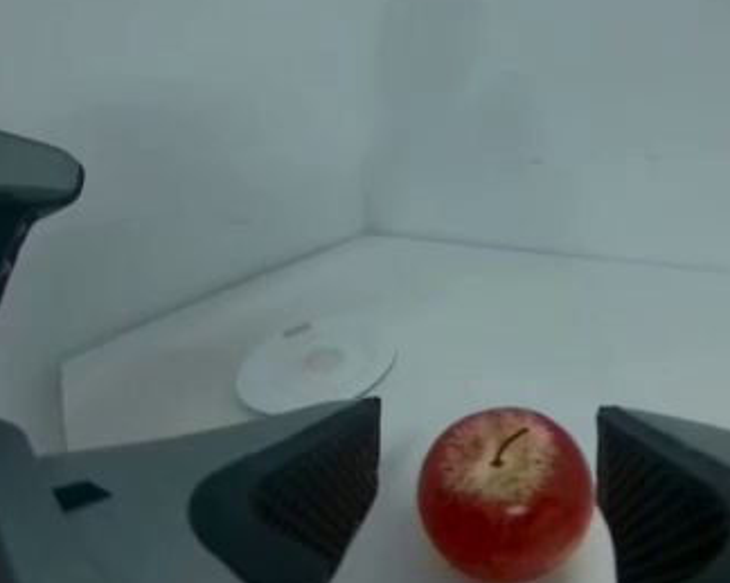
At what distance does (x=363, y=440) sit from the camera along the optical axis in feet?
0.313

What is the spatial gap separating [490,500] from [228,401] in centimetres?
26.2

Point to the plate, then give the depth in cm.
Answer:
(314, 365), 33.6 cm

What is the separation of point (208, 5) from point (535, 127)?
0.573m

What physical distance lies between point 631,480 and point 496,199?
0.515m

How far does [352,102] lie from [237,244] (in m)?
0.371

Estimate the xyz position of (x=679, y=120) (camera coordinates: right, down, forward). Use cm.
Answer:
(37.3, -20.6, 26.1)

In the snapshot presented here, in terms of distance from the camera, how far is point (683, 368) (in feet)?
0.662

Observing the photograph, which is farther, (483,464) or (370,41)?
(370,41)

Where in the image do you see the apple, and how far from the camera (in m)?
[501,496], 0.120 m

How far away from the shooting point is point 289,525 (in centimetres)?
6.6

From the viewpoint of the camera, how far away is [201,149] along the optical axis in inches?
21.08

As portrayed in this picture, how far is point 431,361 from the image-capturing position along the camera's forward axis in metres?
0.314

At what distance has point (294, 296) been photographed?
519 millimetres

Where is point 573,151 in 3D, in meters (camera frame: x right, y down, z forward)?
(0.284, -0.195, 0.386)

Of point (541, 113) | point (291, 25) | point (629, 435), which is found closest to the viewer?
point (629, 435)

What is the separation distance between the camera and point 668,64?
24.2cm

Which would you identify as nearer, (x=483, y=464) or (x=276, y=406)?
(x=483, y=464)

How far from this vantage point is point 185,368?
1.257ft
